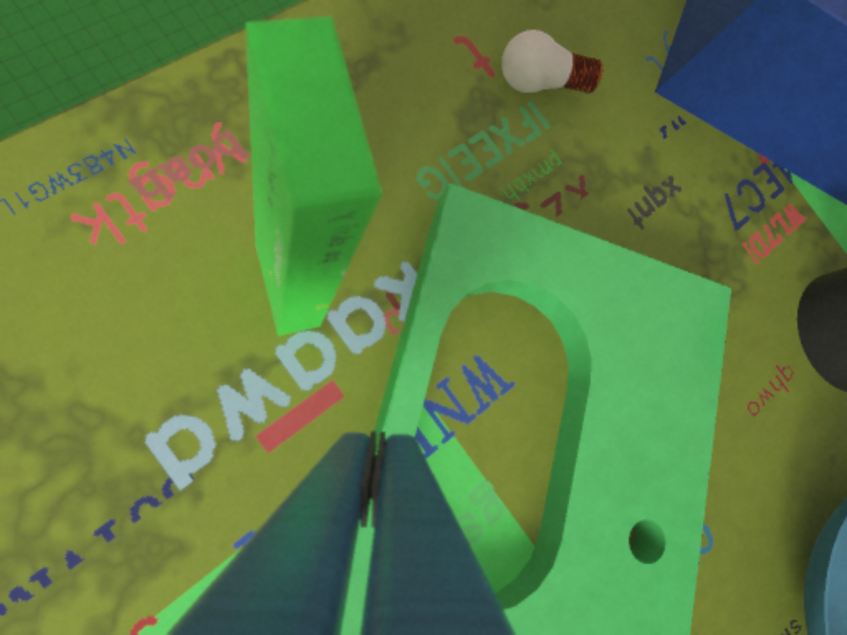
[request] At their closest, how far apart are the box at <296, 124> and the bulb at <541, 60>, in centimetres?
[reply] 9
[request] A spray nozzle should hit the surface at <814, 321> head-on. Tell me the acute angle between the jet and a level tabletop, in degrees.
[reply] 1
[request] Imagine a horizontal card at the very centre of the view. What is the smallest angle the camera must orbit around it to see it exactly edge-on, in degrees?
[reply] 71
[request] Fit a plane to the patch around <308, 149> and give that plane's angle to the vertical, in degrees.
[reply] 90
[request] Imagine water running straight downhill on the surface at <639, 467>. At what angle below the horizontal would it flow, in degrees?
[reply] 0
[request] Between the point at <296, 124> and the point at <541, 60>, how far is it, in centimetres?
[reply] 14
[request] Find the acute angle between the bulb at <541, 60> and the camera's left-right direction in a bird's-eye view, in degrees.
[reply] 3
